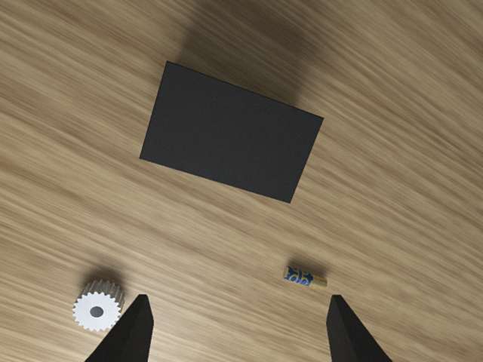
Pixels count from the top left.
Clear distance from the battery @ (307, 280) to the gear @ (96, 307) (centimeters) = 17.5
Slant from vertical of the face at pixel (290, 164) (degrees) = 90
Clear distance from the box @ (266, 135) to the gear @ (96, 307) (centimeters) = 15.8
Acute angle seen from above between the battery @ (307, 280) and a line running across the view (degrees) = 22
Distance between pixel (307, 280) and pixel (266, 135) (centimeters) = 19.5
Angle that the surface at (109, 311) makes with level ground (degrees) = 0
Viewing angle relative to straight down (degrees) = 18
